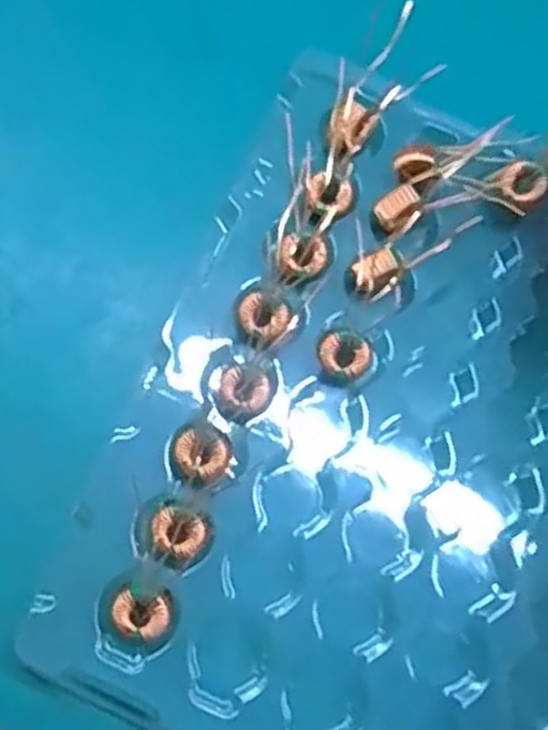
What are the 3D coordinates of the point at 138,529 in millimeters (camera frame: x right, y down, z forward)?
(-52, 62, 310)

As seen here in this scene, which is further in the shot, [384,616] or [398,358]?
[398,358]

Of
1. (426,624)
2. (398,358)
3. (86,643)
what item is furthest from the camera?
(398,358)

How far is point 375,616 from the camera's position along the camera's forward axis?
325 mm

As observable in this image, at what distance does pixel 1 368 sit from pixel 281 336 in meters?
0.119

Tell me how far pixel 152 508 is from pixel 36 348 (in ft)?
0.289

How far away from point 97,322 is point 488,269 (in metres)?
0.174

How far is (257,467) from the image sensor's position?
1.063ft

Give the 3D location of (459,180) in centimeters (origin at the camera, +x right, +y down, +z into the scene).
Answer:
(8.0, -8.1, 36.1)

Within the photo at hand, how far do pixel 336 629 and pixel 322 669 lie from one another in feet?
0.050

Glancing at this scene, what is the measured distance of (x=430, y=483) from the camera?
0.344 m

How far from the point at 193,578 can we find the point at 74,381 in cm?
9.6

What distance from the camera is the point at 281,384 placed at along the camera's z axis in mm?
334

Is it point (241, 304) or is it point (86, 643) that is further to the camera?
point (241, 304)

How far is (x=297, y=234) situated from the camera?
348 mm

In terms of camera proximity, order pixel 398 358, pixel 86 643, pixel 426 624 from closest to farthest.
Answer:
1. pixel 86 643
2. pixel 426 624
3. pixel 398 358

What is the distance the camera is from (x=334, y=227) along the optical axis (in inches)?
13.96

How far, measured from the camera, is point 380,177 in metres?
0.366

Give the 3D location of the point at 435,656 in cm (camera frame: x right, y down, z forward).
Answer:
(6.1, 11.2, 32.5)

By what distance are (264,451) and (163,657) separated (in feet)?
0.279

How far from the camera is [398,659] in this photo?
1.049 ft

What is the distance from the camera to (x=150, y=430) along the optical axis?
0.321 m
